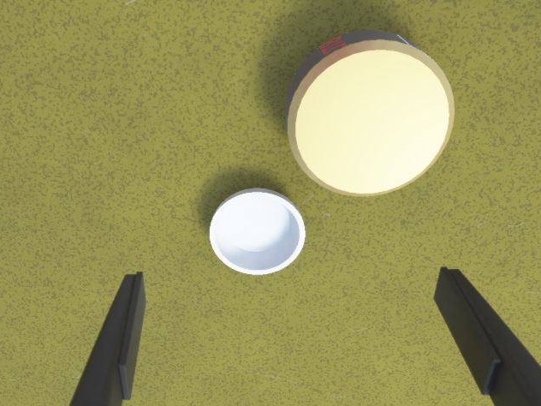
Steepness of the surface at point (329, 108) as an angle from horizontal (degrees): 0
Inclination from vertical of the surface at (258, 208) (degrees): 90
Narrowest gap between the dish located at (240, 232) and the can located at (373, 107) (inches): 1
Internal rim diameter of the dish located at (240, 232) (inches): 2
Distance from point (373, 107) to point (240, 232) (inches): 5
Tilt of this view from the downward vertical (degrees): 27
